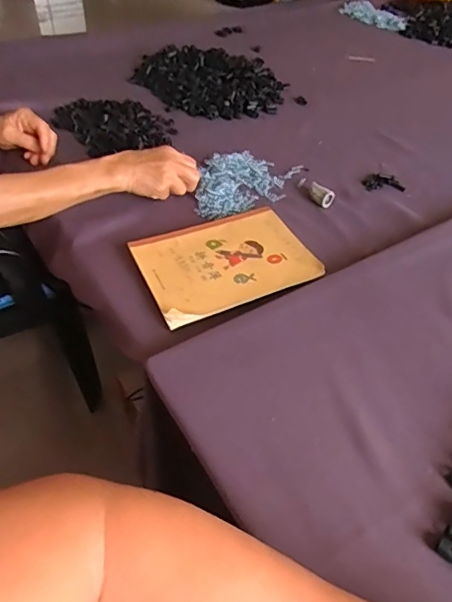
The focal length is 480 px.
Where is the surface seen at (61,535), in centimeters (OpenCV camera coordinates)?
(-8.0, 11.4, 23.2)

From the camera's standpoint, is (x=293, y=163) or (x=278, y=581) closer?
(x=278, y=581)

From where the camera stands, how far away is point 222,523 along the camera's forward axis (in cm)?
28.5

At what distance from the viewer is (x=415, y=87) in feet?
3.488

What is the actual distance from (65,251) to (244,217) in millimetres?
250

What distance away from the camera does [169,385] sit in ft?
1.535

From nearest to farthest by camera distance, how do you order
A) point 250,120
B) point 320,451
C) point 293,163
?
point 320,451 → point 293,163 → point 250,120

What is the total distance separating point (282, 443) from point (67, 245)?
1.268ft

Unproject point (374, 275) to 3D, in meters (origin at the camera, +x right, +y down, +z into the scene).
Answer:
(0.179, -0.031, 0.576)

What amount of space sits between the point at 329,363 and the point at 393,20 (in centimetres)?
122.5

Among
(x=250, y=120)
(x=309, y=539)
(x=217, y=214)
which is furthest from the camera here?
(x=250, y=120)

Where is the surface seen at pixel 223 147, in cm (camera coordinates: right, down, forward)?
(-0.5, -26.5, 82.8)

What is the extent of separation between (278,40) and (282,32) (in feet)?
0.175

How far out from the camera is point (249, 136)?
2.801 feet

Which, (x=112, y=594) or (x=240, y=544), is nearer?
(x=112, y=594)

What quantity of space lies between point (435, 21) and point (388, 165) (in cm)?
76.3

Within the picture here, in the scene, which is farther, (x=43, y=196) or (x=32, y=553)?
(x=43, y=196)

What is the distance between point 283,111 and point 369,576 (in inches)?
31.65

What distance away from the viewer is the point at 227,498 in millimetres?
410

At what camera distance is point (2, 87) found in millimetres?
956

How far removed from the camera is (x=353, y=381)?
1.586 feet

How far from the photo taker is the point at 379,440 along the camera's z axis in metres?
0.442

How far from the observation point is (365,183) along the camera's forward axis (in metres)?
0.767
